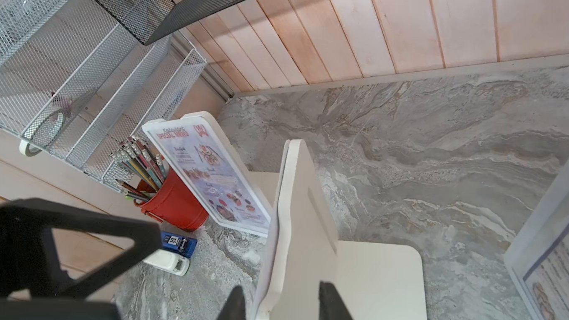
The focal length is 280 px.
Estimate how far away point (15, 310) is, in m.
0.079
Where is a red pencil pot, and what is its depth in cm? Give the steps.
Position in the image: (173, 201)
Opposite edges: (158, 191), (199, 227)
Apparent span = √((199 − 158)² + (227 − 191)²) = 55 px
Actual span ≈ 10.9 cm
Depth = focal length × actual span ÷ apparent span = 280 × 10.9 ÷ 55 = 55.5 cm
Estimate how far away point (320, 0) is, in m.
0.476
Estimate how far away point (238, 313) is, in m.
0.082
